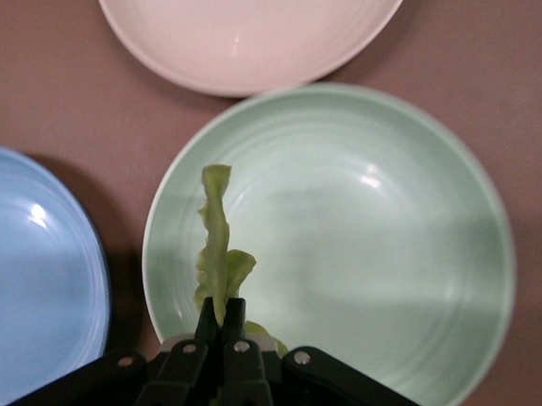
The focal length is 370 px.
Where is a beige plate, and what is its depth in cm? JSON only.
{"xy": [256, 11], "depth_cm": 23.8}
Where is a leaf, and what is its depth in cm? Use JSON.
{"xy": [216, 248], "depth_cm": 15.9}
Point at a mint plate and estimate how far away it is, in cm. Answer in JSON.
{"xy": [387, 238], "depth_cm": 21.7}
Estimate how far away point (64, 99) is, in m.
0.267
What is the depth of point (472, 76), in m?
0.215
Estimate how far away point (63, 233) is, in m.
0.260
